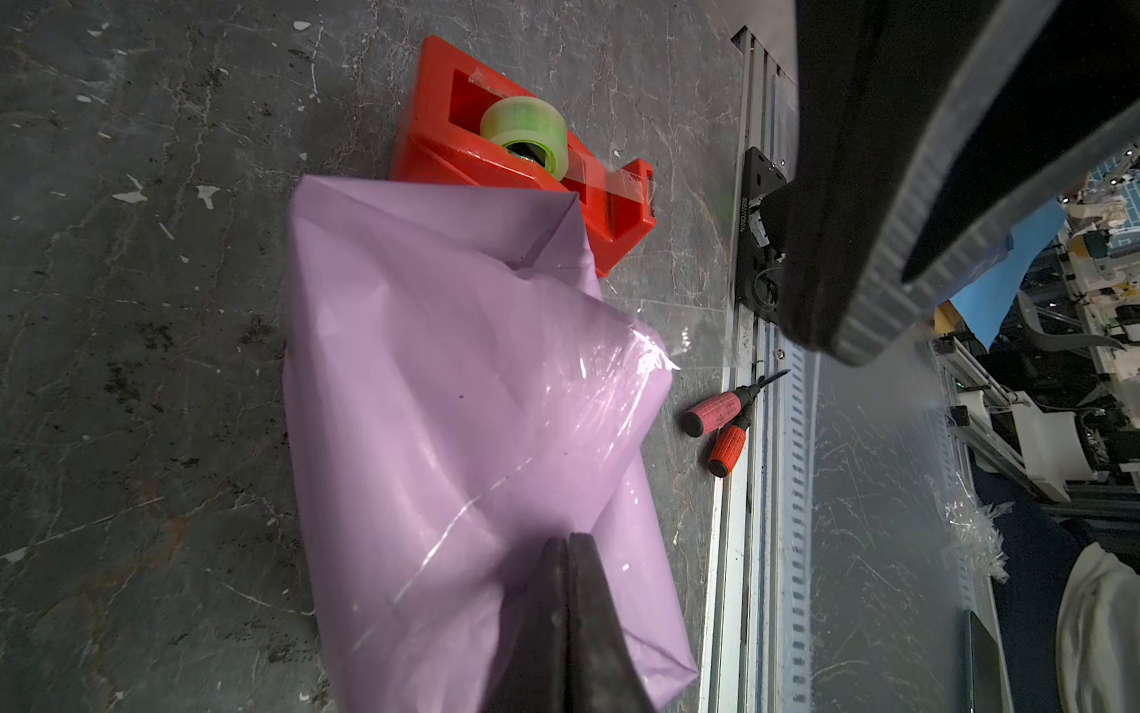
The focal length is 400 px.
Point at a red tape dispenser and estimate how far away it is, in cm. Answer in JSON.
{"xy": [469, 155], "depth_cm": 18.7}
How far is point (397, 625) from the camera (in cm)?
7.9
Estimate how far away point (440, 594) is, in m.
0.08
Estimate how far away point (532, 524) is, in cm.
9.0
